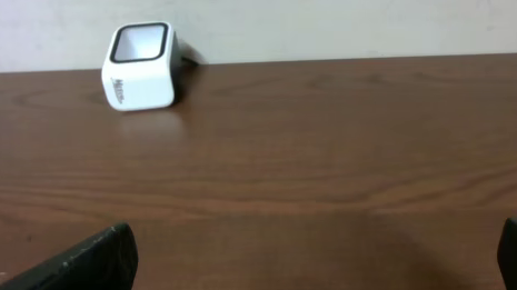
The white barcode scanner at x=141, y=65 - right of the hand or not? no
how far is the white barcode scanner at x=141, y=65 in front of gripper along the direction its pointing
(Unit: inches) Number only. 15.1
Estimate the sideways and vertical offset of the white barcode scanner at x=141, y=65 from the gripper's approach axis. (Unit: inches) 8.9 left and 2.1 down
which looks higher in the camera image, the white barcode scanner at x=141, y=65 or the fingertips the white barcode scanner at x=141, y=65
